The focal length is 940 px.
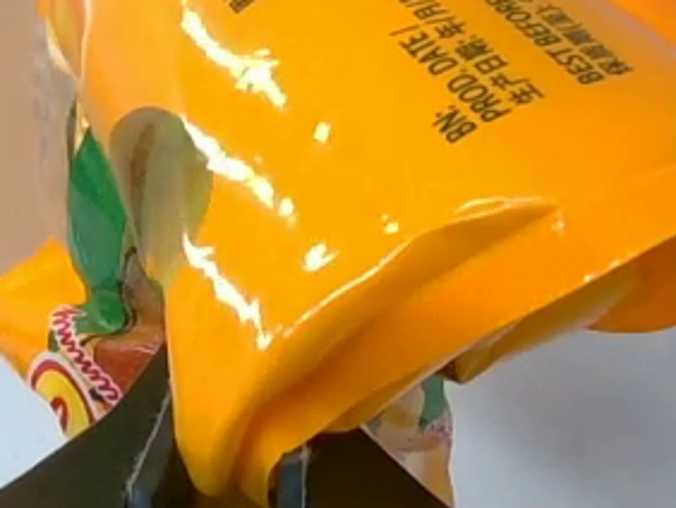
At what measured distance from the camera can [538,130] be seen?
0.09 meters

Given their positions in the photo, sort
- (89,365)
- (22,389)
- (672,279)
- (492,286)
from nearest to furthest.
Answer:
1. (492,286)
2. (672,279)
3. (89,365)
4. (22,389)

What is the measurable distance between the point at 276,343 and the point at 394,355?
1.1cm

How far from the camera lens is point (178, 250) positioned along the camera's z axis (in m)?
0.10

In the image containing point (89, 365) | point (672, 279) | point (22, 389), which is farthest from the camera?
point (22, 389)

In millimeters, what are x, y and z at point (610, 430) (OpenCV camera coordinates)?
(106, 69, 374)

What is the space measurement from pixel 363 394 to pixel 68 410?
0.09m

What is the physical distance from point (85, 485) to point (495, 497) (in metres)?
0.32

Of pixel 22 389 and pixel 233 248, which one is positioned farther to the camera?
pixel 22 389

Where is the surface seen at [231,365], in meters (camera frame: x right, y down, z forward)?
(-0.011, 0.011, 0.091)

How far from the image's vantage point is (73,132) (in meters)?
0.14

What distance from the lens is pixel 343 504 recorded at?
3.18 inches

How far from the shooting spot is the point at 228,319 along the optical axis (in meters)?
0.09

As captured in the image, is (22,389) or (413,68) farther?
(22,389)

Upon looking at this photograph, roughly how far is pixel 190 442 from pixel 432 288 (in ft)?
0.10

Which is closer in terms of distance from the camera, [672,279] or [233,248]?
[233,248]

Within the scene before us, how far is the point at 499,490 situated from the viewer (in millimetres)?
383

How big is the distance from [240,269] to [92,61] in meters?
0.05

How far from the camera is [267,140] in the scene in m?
0.10

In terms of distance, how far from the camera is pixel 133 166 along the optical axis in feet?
0.37

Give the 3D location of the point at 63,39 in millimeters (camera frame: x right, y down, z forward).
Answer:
(-40, -31, 134)

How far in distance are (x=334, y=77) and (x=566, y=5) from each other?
26mm

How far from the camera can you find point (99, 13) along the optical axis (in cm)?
12.2
